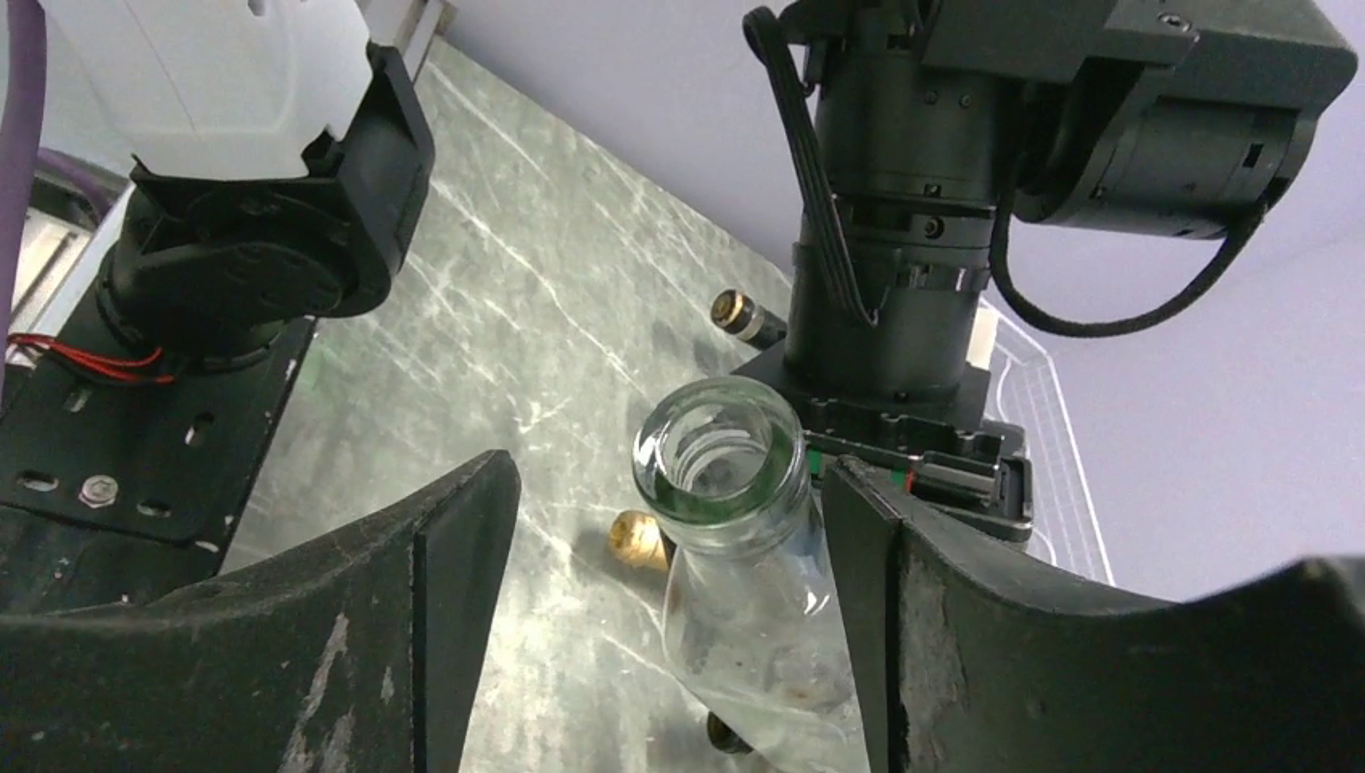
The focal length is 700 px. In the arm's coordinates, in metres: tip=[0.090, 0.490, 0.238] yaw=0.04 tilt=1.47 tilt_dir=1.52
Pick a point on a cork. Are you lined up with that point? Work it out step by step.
Cork: pixel (641, 540)
Going straight down, the gripper lands at: (315, 641)
Error right in the picture ~ 0.141 m
Error up in the picture ~ 0.069 m
Picture right, in the arm's axes = (cos(yaw), sin(yaw)) = (cos(0.04), sin(0.04)) = (0.999, 0.040)
Picture up, in the arm's axes = (-sin(yaw), cos(yaw)) = (-0.040, 0.999)
Move = error right * picture right + error up * picture up = 0.141 * (0.999, 0.040) + 0.069 * (-0.040, 0.999) = (0.138, 0.075) m
Goal = tip + move = (0.090, 0.490) + (0.138, 0.075) = (0.228, 0.565) m
Length of the move = sqrt(0.138**2 + 0.075**2) = 0.157 m
Lined up (within 0.02 m)? 0.157 >= 0.02, so no
